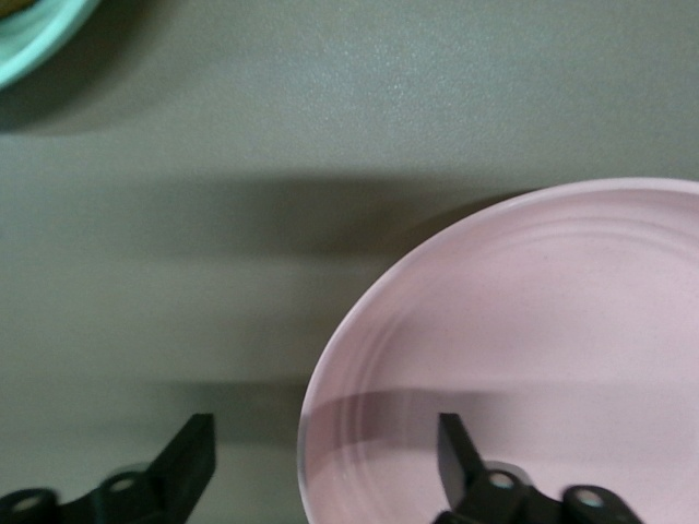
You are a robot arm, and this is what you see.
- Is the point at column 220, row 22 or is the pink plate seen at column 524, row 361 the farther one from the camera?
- The pink plate seen at column 524, row 361.
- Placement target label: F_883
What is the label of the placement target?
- The placement target label is F_883.
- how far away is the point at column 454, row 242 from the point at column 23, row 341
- ~6.7 inches.
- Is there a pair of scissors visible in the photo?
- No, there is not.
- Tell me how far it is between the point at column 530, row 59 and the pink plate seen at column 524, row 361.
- ~4.0 inches.
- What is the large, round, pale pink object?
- A plate or shallow bowl.
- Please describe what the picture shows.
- The picture shows part of a pink dish on a grey-green surface, with two black gripper fingers at the bottom edge and part of a turquoise rounded object in the upper left corner.
